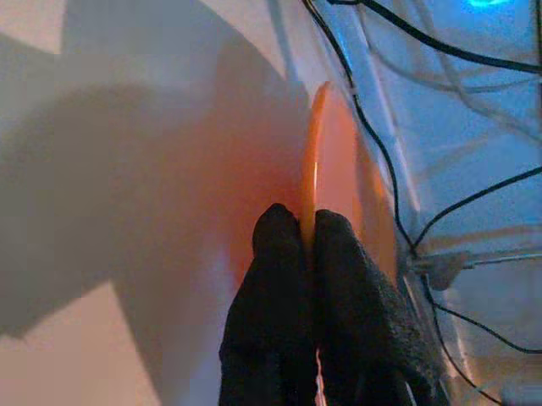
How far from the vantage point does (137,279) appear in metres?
0.094

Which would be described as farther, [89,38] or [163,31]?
[163,31]

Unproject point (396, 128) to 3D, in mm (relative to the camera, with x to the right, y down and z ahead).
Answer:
(148, -92, 426)

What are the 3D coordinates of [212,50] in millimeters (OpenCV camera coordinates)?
(-27, -65, 148)

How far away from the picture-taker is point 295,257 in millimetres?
71

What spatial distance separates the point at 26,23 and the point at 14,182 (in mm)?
37

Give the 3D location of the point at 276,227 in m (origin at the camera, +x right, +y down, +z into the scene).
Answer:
(0.000, 0.006, 0.084)

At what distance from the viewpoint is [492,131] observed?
1.311 feet

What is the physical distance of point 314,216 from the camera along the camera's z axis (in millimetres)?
87

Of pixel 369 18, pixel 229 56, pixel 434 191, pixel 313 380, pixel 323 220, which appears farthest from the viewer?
pixel 434 191

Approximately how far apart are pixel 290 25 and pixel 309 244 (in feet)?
0.678

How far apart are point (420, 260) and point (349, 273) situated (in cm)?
48.2

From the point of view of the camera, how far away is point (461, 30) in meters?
0.336

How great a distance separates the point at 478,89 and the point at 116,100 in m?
0.391

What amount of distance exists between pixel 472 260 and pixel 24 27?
54.1cm

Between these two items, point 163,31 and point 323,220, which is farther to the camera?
point 163,31

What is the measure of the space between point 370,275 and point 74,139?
3.05 inches

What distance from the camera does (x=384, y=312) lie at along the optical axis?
6.3 cm

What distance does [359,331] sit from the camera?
6.0 cm

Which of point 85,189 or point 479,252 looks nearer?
point 85,189

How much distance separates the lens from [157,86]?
11.6 centimetres

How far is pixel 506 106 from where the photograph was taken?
377 millimetres

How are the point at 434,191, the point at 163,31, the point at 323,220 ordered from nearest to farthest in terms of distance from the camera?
the point at 323,220, the point at 163,31, the point at 434,191
